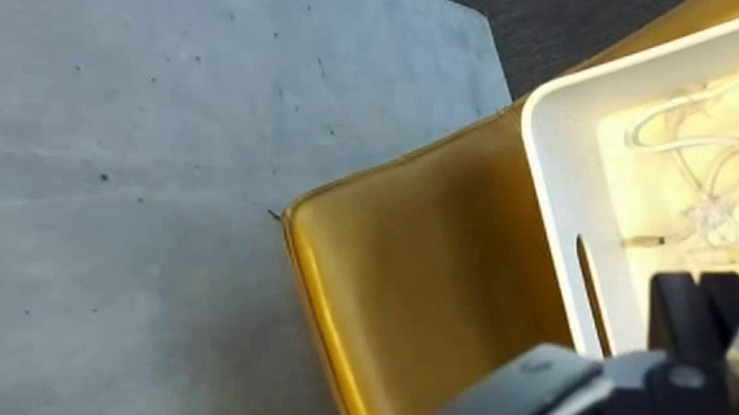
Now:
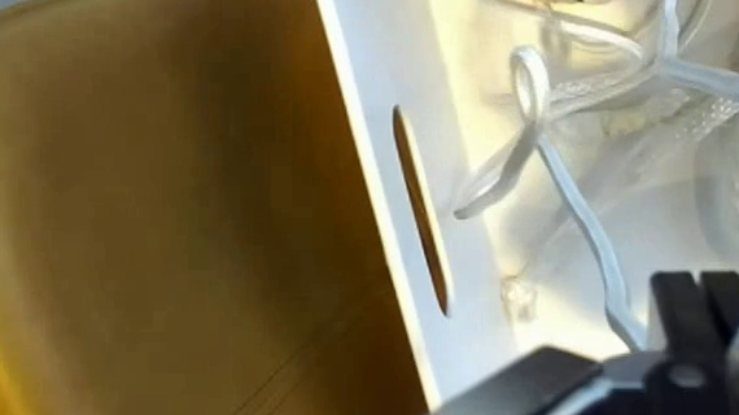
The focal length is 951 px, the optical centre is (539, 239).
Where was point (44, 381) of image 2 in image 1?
[371, 377]
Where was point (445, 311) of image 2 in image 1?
hidden
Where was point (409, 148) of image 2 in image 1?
[587, 263]
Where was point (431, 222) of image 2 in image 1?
[603, 319]
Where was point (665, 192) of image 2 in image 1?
out of view
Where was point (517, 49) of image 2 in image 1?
[666, 203]
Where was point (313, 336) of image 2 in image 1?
hidden
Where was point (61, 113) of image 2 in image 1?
[385, 231]
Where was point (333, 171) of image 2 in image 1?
[539, 286]
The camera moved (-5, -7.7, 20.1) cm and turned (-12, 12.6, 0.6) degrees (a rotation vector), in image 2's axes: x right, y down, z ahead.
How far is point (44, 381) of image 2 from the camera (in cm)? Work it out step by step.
Match in image 1: (371, 377)
Lens distortion: small
With the camera's turn undone = (371, 377) rotated by (12, -12.6, -0.6) degrees = (145, 181)
Disparity in y = 181 - 381 = -200 px
Pixels from centre = 181 - 239 = -58 px
Depth = (focal length * move down - pixels from centre * move ahead) / disparity = (951 * (-7.7) - (-58) * 20.1) / (-200) = (-7322.7 - (-1165.8)) / (-200) = -6156.9 / (-200) = 30.8 cm
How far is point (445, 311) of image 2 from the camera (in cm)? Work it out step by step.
Match in image 1: hidden, so can't triangulate
Estimated depth ~ 42.3 cm
